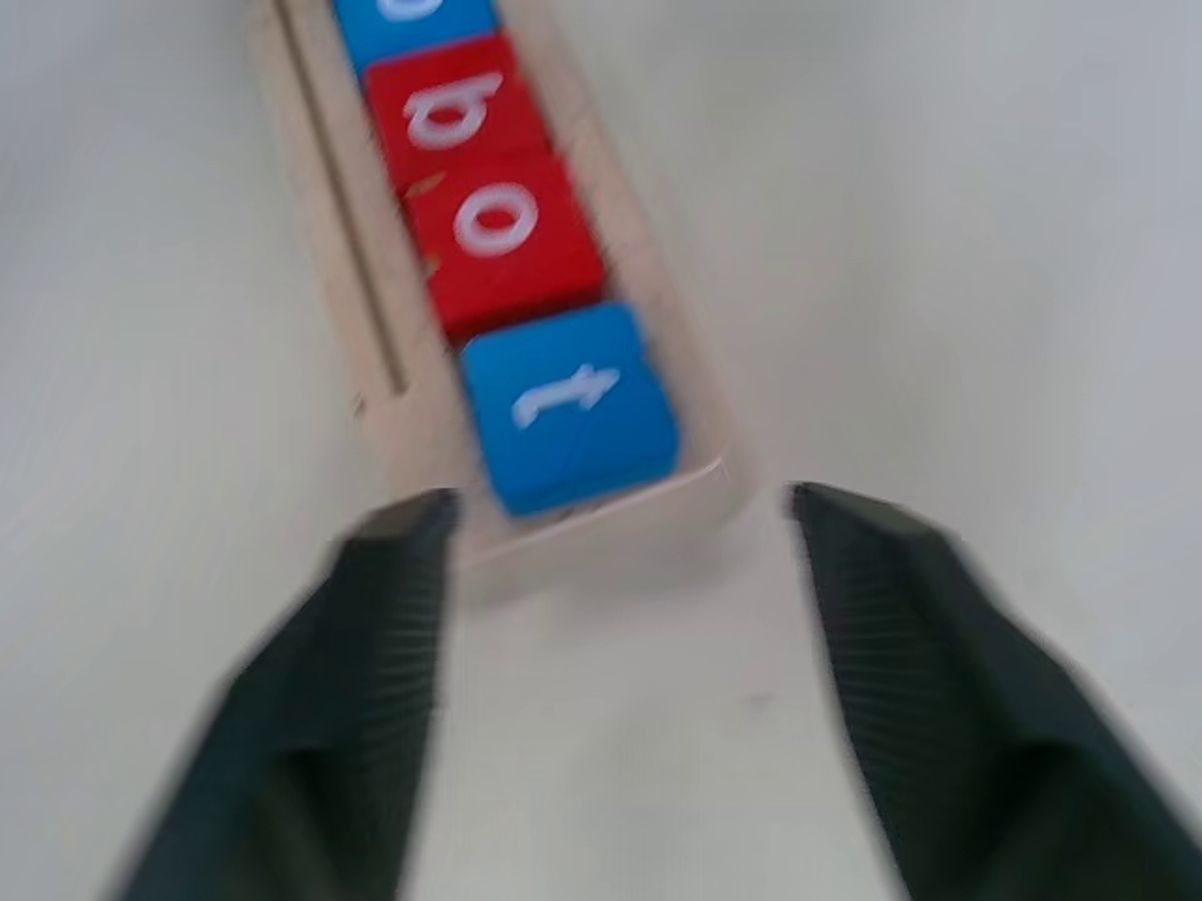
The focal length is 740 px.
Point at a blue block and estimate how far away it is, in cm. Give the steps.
Location: (570, 402)
Edges: (480, 432), (660, 384)
Span in pixels = sqrt((660 - 480)^2 + (432 - 384)^2) = 186 px
True span: about 2.9 cm
Depth = focal length * true span / span in pixels = 740 * 2.9 / 186 = 11.5 cm
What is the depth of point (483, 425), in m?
0.116
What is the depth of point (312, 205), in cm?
14.2
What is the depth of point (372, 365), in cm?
12.9
